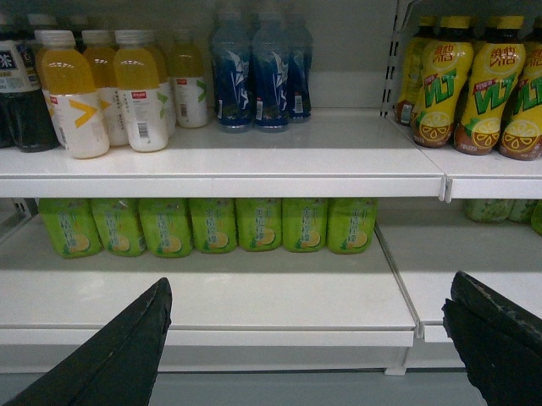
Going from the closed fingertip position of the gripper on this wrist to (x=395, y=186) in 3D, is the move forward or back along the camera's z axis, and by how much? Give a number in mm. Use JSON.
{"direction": "forward", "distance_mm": 399}

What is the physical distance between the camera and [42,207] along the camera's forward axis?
673mm

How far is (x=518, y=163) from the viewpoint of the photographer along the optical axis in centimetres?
54.0

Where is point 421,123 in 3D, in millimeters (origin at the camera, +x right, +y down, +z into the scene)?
(255, -152, 594)

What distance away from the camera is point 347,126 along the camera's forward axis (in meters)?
0.72

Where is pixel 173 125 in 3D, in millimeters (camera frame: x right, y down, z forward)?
(-197, -161, 643)

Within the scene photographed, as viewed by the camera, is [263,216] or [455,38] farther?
[263,216]

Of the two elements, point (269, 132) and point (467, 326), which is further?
point (269, 132)

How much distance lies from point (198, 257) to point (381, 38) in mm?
615

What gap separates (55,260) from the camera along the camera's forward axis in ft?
2.43

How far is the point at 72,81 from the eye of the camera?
19.51 inches

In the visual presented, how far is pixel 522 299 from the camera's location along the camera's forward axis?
63.5cm

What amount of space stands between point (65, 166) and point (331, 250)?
53.2 cm

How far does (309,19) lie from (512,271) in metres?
0.67

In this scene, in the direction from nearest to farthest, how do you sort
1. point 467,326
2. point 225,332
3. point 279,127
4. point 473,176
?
1. point 467,326
2. point 473,176
3. point 225,332
4. point 279,127

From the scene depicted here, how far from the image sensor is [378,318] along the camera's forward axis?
603mm

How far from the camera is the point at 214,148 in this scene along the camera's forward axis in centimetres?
59.5

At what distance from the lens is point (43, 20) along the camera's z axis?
56.2cm

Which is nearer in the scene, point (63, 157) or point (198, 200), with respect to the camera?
point (63, 157)

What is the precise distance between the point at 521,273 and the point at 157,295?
82.2cm

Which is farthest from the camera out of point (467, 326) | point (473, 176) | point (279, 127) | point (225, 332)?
point (279, 127)

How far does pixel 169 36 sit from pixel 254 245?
453mm

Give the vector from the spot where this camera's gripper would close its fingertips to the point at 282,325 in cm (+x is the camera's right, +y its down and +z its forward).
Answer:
(0.1, 18.1, 49.2)

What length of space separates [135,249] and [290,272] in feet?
1.11

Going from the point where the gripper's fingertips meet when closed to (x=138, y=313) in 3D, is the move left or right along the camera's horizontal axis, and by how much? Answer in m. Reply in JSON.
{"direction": "left", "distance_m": 0.042}

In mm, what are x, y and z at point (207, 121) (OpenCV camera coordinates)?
(-147, -189, 723)

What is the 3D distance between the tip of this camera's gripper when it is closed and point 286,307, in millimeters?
549
